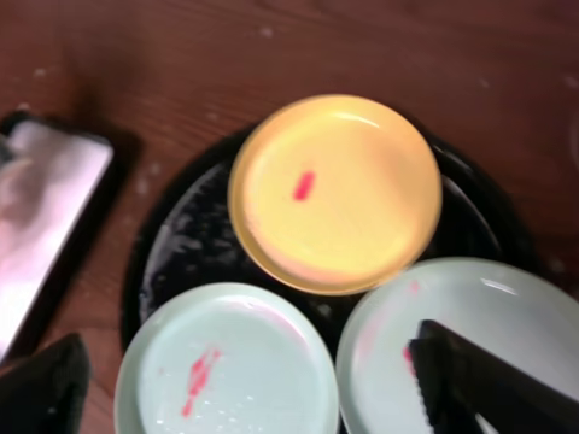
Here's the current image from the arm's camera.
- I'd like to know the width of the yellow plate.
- 185 millimetres
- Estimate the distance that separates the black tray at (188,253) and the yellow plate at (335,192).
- 157 millimetres
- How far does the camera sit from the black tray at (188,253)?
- 397 millimetres
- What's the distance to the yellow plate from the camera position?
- 367 millimetres
